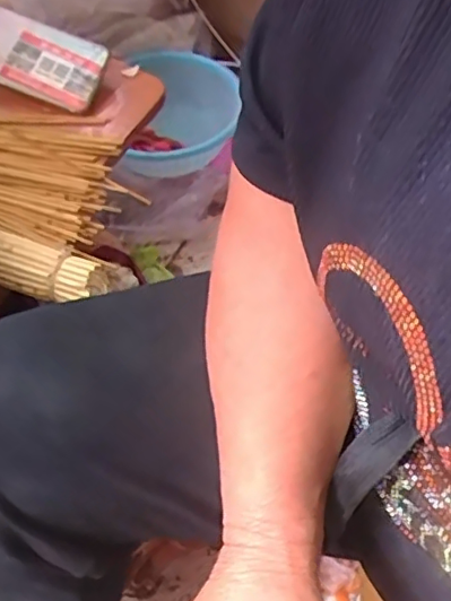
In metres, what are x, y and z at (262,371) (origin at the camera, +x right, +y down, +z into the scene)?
(0.019, 0.036, 0.320)

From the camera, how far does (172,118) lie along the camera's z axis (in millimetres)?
1042

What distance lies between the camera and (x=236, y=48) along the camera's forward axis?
1047mm

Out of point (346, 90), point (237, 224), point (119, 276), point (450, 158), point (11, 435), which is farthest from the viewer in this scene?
point (119, 276)

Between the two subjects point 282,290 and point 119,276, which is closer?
point 282,290

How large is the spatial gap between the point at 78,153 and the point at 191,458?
427 millimetres

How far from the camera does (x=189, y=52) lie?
42.91 inches

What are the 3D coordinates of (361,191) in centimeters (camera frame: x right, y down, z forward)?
(4.9, -3.9, 23.5)

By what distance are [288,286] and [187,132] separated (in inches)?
30.74

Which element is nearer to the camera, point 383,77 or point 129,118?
point 383,77

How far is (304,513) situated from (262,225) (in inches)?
5.79

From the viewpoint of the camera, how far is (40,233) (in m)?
0.591

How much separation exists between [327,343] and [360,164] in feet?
0.368

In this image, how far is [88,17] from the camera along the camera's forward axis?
3.271 feet

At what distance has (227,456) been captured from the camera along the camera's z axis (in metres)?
0.317

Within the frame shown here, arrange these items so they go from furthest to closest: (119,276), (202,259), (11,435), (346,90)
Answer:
(202,259) > (119,276) > (11,435) > (346,90)

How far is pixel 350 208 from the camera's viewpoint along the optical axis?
0.241 m

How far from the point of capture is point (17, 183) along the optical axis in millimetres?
625

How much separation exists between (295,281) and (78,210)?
0.349 meters

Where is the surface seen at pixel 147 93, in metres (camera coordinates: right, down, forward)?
(-0.086, -0.228, 0.741)

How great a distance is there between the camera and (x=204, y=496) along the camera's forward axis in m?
0.353

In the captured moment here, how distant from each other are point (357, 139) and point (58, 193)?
1.454ft

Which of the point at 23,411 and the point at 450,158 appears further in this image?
the point at 23,411
